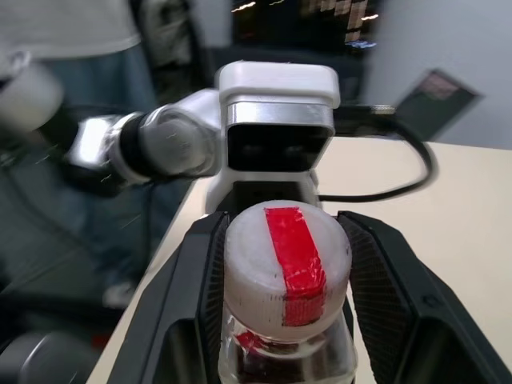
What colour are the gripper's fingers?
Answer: Black
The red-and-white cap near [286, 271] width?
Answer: The true width of the red-and-white cap near [286, 271] is 0.033 m.
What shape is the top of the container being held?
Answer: It is round, with a slightly domed top.
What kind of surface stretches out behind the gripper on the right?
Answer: A pale, cream-coloured tabletop
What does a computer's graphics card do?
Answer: It processes and produces the images shown on the screen.
